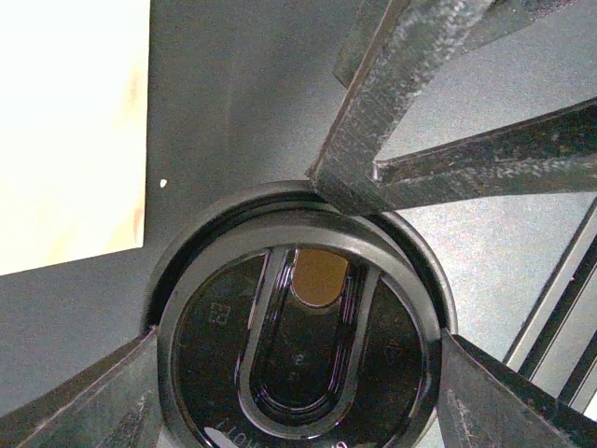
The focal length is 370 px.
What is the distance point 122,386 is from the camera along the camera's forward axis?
0.063 meters

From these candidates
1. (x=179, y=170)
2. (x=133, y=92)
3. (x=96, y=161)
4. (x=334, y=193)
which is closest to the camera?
(x=334, y=193)

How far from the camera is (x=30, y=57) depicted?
11.5cm

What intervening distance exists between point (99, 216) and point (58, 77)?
0.060 metres

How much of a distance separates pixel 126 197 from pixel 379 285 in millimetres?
148

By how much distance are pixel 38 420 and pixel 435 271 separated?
8.6cm

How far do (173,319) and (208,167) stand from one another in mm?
135

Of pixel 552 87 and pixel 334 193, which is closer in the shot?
pixel 334 193

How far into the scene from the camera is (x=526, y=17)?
0.370 feet

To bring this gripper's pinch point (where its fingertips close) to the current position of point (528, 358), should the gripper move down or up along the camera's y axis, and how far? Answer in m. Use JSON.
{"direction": "down", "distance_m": 0.046}

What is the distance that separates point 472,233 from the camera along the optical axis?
0.212 m

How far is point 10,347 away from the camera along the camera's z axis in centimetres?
20.7

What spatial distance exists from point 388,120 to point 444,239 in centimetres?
16.3

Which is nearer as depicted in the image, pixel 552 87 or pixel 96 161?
pixel 96 161

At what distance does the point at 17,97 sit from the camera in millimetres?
113

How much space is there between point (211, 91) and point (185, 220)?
0.073 m

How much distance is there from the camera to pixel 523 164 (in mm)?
64

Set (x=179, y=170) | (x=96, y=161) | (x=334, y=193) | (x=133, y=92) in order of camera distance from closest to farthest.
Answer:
(x=334, y=193)
(x=96, y=161)
(x=133, y=92)
(x=179, y=170)

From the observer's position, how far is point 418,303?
0.275 ft

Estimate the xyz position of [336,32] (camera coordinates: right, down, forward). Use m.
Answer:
(0.020, -0.108, 0.203)

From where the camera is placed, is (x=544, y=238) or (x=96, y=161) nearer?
(x=96, y=161)

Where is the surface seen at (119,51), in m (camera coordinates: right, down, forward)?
(-0.083, -0.080, 0.166)

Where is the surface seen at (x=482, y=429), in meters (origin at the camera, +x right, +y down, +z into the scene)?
(0.031, 0.034, 0.061)

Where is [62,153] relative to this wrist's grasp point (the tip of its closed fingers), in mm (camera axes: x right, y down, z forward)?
(-90, -60, 40)

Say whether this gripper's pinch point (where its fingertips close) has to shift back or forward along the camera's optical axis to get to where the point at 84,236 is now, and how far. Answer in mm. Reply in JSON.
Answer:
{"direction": "forward", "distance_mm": 59}

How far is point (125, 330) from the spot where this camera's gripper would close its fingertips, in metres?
0.154

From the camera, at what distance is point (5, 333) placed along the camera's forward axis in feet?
0.678
